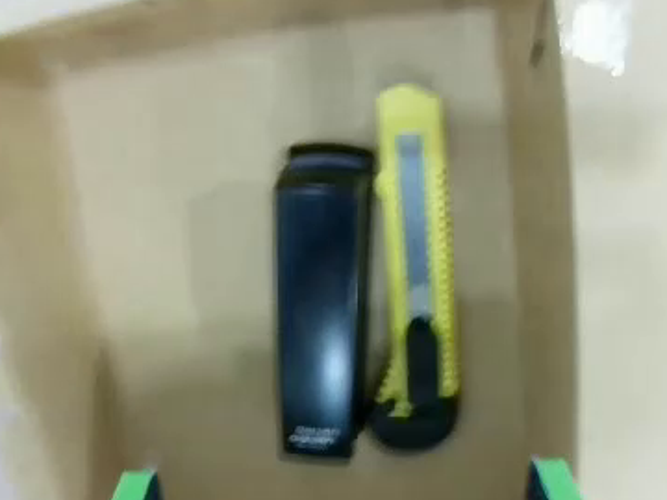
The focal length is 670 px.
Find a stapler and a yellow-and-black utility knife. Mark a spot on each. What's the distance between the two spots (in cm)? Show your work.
Stapler: pixel (319, 304), depth: about 23.4 cm
Yellow-and-black utility knife: pixel (414, 267), depth: about 25.4 cm
Offset in the image plane: about 3.8 cm
Depth offset = 25.4 - 23.4 = 2.0 cm
Total distance = sqrt(offset in the image plane^2 + depth offset^2) = sqrt(3.8^2 + 2.0^2) = 4.3 cm
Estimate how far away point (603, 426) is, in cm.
18.5
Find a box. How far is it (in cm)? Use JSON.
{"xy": [4, 258], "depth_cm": 22.0}
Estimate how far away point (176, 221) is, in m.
0.267
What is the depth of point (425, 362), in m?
0.260
